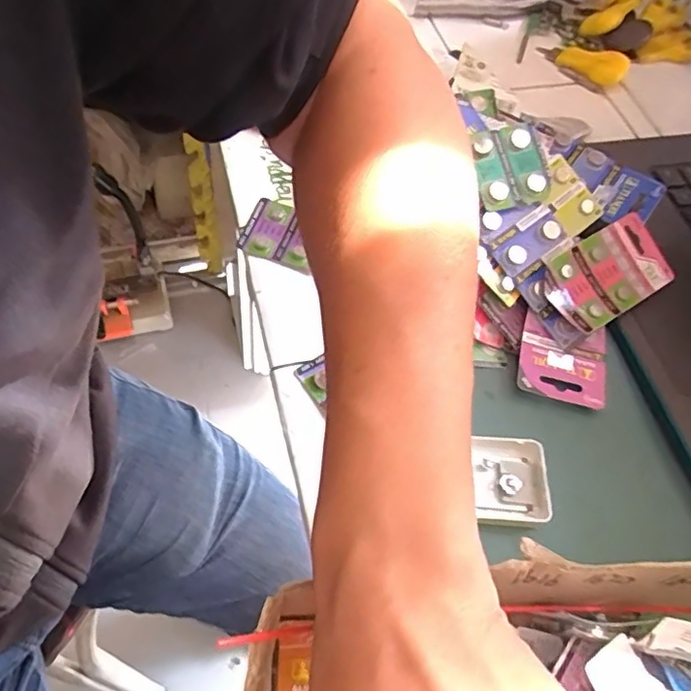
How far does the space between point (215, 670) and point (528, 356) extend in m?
0.782

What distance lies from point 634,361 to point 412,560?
250 mm

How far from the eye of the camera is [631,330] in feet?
1.215

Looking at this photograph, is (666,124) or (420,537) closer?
(420,537)

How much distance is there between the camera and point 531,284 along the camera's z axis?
14.25 inches

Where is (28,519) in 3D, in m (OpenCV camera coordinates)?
(-0.139, 0.076, 0.253)

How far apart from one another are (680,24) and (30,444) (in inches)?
25.11

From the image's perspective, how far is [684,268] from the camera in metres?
0.396

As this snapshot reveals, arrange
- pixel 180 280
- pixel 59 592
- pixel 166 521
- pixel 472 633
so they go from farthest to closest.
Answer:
1. pixel 180 280
2. pixel 166 521
3. pixel 59 592
4. pixel 472 633

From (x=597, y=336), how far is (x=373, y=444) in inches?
9.24

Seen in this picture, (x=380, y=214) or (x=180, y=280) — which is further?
(x=180, y=280)

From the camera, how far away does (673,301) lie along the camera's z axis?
383mm

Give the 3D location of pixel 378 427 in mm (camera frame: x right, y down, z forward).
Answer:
(10, 26, 185)

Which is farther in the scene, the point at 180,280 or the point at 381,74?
the point at 180,280

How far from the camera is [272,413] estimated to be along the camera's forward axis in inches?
44.07

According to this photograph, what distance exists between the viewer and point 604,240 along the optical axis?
375 mm

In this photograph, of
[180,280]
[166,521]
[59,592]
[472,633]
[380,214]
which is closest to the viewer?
[472,633]

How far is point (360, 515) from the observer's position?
179mm

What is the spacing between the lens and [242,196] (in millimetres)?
417

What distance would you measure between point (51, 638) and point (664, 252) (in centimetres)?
56.2

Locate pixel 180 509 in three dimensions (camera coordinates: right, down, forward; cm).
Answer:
(-12.9, 12.7, 45.2)

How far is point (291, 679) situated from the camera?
0.254 meters

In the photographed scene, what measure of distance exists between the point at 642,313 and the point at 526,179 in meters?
0.110
